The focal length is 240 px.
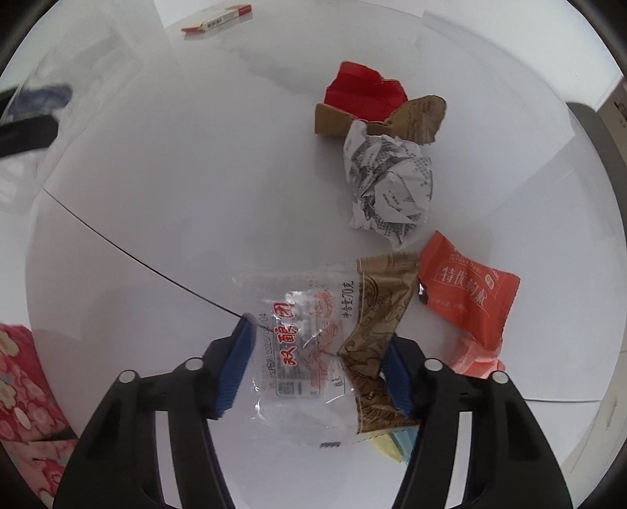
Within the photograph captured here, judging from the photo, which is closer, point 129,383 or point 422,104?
point 129,383

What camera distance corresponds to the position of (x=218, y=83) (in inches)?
8.15

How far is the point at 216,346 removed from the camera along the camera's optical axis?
88 millimetres

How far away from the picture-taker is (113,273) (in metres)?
0.15

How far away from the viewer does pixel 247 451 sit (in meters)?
0.12

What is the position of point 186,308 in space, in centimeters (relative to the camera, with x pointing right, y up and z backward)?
(-8.4, -3.4, -14.4)

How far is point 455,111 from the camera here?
0.19 metres

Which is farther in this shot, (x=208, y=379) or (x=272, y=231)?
(x=272, y=231)

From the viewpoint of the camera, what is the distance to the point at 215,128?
18.5 cm

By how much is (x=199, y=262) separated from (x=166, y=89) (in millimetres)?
257

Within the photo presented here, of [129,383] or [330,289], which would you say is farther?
[330,289]

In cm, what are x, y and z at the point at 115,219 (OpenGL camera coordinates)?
(-17.9, 3.5, -16.4)

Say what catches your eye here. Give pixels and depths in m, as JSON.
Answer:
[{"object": "torn red carton", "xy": [364, 98], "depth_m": 0.155}, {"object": "orange packet", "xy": [466, 289], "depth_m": 0.124}, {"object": "crumpled printed paper", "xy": [392, 183], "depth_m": 0.116}]

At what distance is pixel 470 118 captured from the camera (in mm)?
192

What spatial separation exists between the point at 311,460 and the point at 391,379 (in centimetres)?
9.4

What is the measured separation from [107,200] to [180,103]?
13.2 centimetres

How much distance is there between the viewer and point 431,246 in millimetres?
149

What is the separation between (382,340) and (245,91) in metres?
0.25
